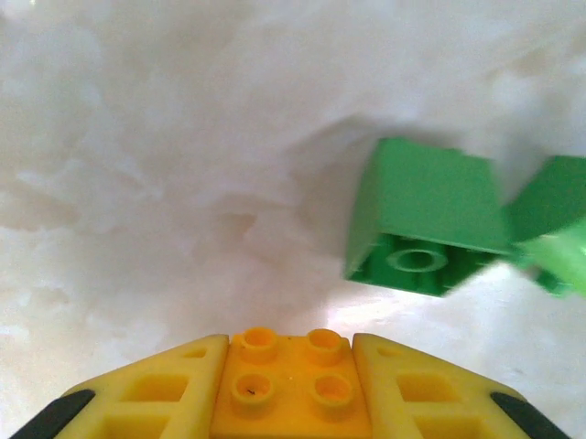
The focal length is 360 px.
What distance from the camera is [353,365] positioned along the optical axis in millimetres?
76

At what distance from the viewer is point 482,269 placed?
0.088m

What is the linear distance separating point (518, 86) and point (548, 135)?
0.018 metres

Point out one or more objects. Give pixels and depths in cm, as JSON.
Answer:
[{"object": "orange brick", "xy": [291, 393], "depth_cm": 7.1}]

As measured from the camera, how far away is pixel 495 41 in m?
0.099

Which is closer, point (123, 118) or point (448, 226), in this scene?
point (448, 226)

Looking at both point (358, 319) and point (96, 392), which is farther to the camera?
point (358, 319)

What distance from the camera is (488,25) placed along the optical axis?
0.322 feet

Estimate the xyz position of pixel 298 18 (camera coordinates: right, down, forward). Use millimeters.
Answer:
(3, -56, 98)

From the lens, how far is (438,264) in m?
0.094

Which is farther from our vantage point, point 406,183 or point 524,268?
point 524,268

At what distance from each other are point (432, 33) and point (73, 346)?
5.96 inches

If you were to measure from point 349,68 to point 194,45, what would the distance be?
44 millimetres

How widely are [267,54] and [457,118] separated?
0.190 feet

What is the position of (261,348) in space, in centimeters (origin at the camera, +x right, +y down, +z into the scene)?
(-0.6, 2.8, 8.0)

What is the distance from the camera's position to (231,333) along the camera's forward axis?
0.123 meters

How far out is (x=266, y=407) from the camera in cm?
6.7

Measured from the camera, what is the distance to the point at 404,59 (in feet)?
0.330
